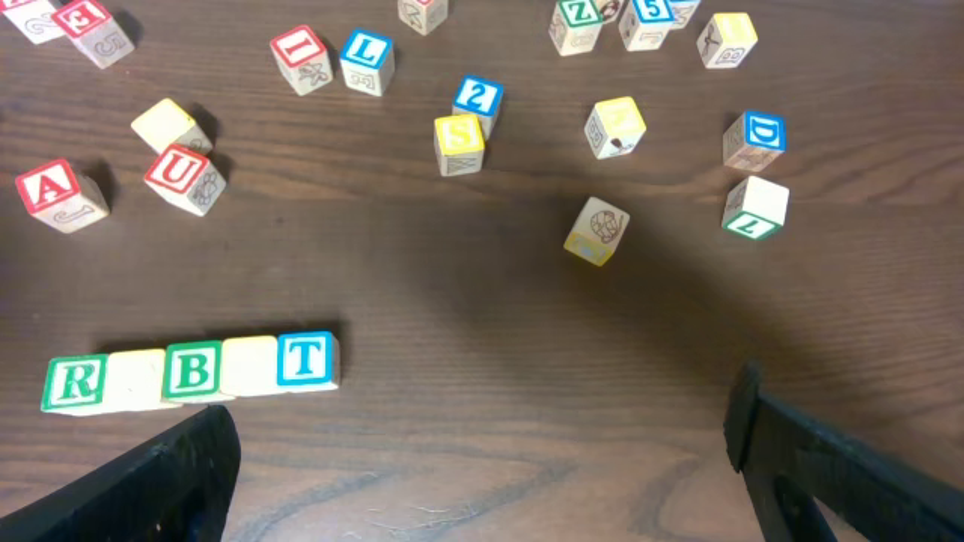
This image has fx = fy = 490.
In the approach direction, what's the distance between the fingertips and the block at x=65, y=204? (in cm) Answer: 21.1 cm.
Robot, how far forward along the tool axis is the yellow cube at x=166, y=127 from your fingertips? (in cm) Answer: 25.1 cm.
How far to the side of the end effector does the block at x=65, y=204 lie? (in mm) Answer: Left 252 mm.
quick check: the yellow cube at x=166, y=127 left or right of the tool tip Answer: Left.
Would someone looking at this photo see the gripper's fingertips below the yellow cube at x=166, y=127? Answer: Yes.
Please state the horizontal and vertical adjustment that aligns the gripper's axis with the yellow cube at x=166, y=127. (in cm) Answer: Left 20.4 cm, then up 2.5 cm.
